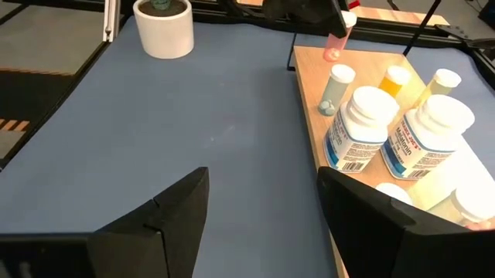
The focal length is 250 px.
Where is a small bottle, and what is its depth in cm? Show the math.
Location: (356, 134)
Endpoints: (334, 117), (383, 141)
Size in pixels = sqrt((383 - 334)^2 + (141 - 117)^2) = 55 px
Physical size ≈ 4.9 cm
Depth = focal length * physical size / size in pixels = 250 * 4.9 / 55 = 22.3 cm
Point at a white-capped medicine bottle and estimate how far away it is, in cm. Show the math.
Location: (421, 143)
Endpoints: (405, 113), (445, 158)
Size in pixels = sqrt((445 - 405)^2 + (158 - 113)^2) = 60 px
Physical size ≈ 5.3 cm
Depth = focal length * physical size / size in pixels = 250 * 5.3 / 60 = 22.1 cm
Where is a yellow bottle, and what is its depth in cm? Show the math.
Location: (397, 76)
Endpoints: (385, 74), (402, 85)
Size in pixels = sqrt((402 - 385)^2 + (85 - 74)^2) = 20 px
Physical size ≈ 2.3 cm
Depth = focal length * physical size / size in pixels = 250 * 2.3 / 20 = 28.8 cm
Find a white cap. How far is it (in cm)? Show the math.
Location: (343, 73)
Endpoints: (331, 68), (353, 79)
Size in pixels = sqrt((353 - 331)^2 + (79 - 68)^2) = 25 px
Physical size ≈ 2.7 cm
Depth = focal length * physical size / size in pixels = 250 * 2.7 / 25 = 27.0 cm
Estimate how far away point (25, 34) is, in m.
1.908
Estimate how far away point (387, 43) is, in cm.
54.4
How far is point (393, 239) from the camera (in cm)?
6.3
